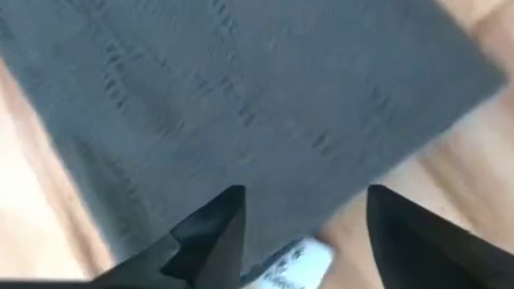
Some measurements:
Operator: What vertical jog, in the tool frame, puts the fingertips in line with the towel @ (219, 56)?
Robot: up by 1.1 in
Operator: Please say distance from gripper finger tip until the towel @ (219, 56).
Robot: about 4.3 in
